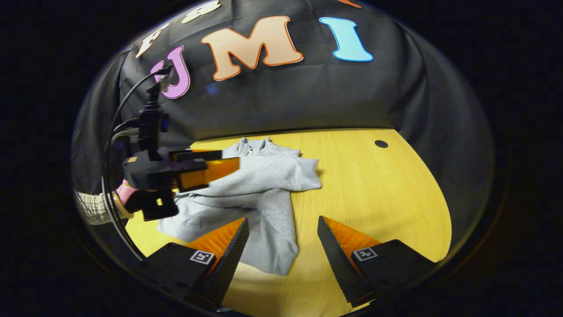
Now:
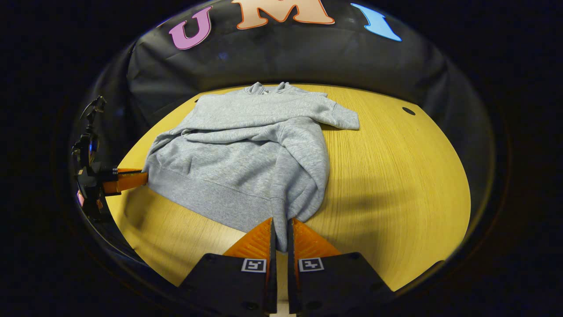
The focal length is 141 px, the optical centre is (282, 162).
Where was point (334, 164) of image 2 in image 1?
[300, 220]
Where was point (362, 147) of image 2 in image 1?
[321, 203]
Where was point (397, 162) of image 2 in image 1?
[351, 212]
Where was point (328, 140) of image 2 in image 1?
[295, 202]
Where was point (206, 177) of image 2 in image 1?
hidden
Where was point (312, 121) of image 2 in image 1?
[281, 190]
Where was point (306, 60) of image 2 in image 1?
[282, 110]
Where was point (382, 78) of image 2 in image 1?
[354, 113]
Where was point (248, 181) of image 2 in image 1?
hidden
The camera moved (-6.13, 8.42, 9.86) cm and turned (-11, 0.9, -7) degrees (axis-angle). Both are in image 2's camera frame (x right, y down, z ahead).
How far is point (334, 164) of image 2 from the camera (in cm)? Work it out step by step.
Same point in image 1: (300, 220)
Lens distortion: too large to triangulate
Depth by eye ≈ 18.9 cm
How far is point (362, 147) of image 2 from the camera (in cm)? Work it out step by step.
Same point in image 1: (321, 203)
Lens distortion: too large to triangulate
Depth by eye ≈ 20.7 cm
